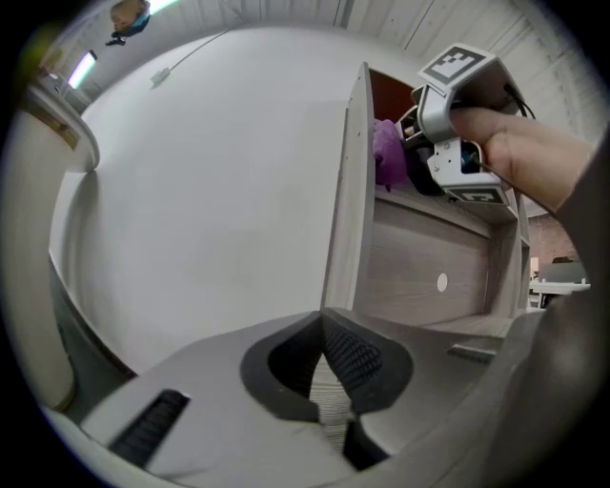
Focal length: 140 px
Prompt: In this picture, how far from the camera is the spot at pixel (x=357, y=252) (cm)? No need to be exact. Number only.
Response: 14

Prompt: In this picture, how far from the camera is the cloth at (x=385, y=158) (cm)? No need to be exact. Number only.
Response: 16

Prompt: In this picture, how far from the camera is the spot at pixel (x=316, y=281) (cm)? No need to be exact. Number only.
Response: 25

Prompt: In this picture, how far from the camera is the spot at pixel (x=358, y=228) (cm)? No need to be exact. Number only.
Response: 15

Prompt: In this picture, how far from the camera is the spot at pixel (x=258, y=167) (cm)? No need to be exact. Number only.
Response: 27

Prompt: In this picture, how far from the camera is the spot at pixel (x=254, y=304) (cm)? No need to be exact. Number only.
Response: 24

